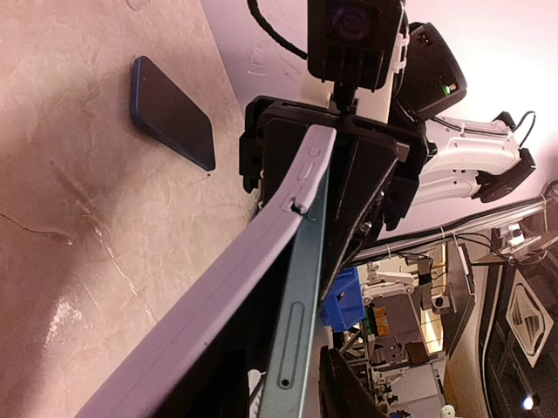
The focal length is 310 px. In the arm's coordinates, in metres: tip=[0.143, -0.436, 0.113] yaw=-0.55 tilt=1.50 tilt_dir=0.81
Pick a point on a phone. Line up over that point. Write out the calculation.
Phone: pixel (163, 112)
Spot straight below the gripper: (78, 368)
Offset right in the picture ≈ -0.043 m (measured parallel to the ground, though from here the point appears right of the landing spot)
Offset up in the picture ≈ 0.206 m
Picture right, in the arm's axes = (cos(yaw), sin(yaw)) = (cos(-0.55), sin(-0.55)) = (0.853, -0.523)
Picture up, in the arm's axes = (-sin(yaw), cos(yaw)) = (0.523, 0.853)
Move = offset right × picture right + offset up × picture up = -0.043 × (0.853, -0.523) + 0.206 × (0.523, 0.853) = (0.071, 0.198) m
Goal = tip + move = (0.143, -0.436) + (0.071, 0.198) = (0.214, -0.238) m
Length of the move = √(0.071² + 0.198²) = 0.210 m
Lined up before the move (within 0.02 m)? 0.210 ≥ 0.02, so no
